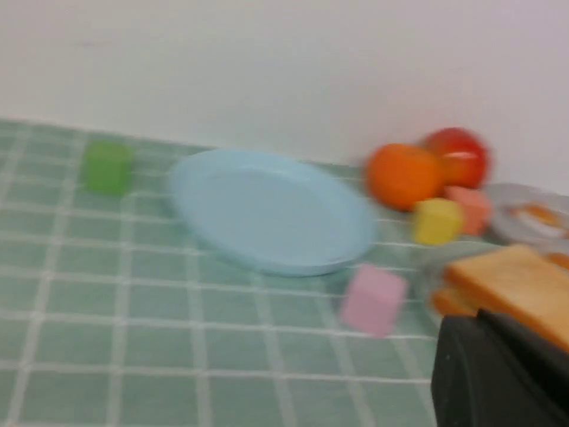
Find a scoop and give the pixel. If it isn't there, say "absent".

absent

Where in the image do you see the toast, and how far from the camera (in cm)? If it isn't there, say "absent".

(542, 302), 38 centimeters

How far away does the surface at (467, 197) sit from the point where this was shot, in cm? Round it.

Roughly 53 centimeters.

